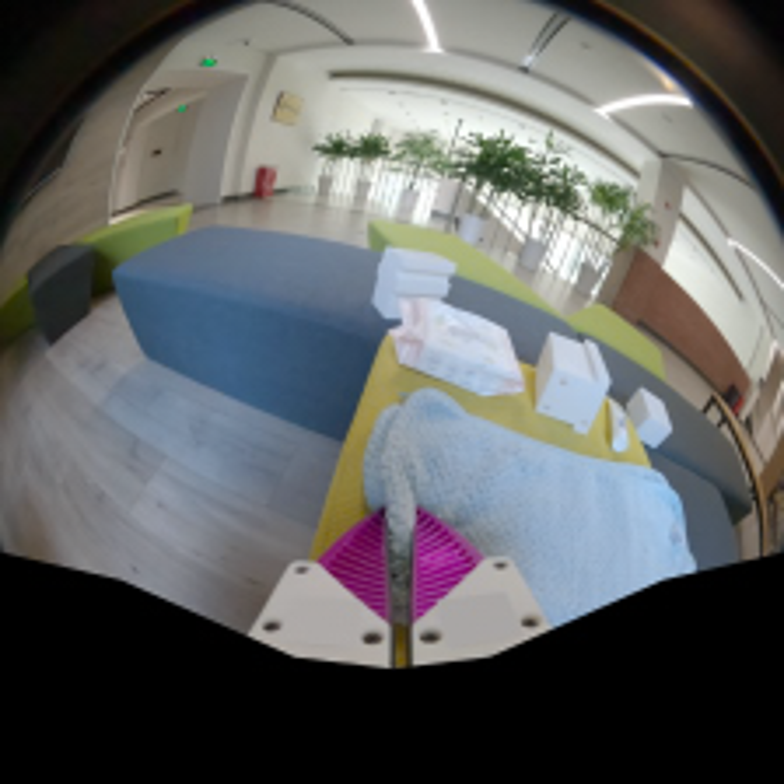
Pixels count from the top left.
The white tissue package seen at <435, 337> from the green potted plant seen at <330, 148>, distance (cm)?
667.9 cm.

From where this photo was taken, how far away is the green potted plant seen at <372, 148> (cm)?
459.6 cm.

